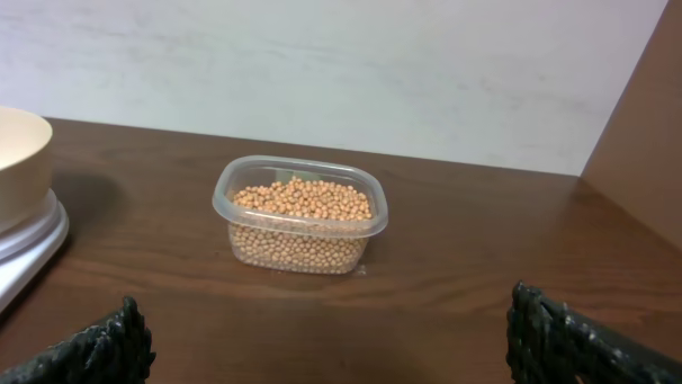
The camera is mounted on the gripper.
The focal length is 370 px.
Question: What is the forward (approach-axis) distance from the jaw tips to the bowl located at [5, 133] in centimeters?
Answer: Roughly 25.5 centimetres

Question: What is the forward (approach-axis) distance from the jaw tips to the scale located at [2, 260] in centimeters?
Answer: Roughly 16.3 centimetres

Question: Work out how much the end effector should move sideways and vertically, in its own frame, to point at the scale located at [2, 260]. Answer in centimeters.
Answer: Left: 24.6 centimetres, down: 8.8 centimetres

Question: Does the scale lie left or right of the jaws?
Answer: Left

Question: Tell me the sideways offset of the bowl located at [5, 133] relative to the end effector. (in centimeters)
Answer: Left: 29.1 centimetres

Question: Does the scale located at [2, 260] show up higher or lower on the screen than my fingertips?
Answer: Higher

